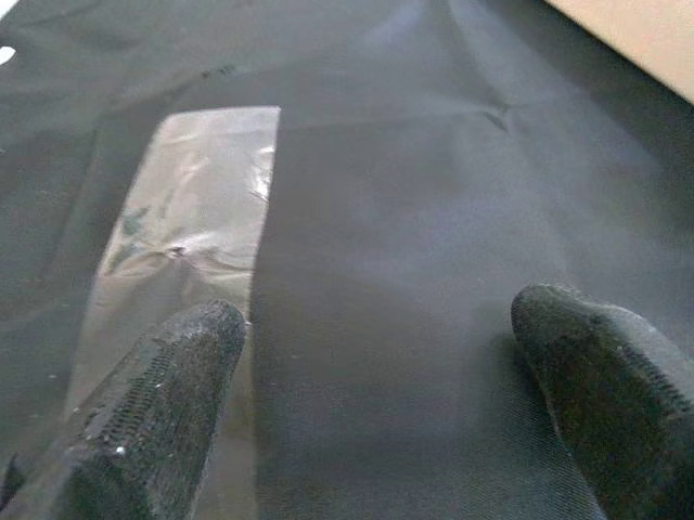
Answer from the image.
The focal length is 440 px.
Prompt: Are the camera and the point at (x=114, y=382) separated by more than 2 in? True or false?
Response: true

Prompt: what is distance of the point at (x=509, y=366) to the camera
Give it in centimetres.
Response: approximately 10.1 cm

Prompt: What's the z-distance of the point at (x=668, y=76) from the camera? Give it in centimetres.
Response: approximately 14.0 cm

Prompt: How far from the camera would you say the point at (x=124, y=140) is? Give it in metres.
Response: approximately 0.166 m

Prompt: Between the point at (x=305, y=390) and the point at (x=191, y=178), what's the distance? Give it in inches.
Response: approximately 3.4 in

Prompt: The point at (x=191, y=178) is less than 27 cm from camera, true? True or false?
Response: true

